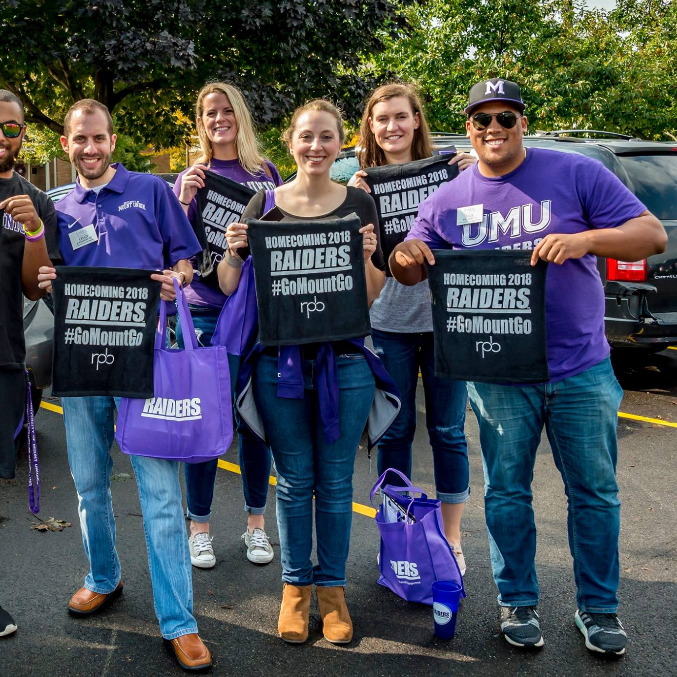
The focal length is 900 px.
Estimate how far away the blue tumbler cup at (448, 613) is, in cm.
354.1
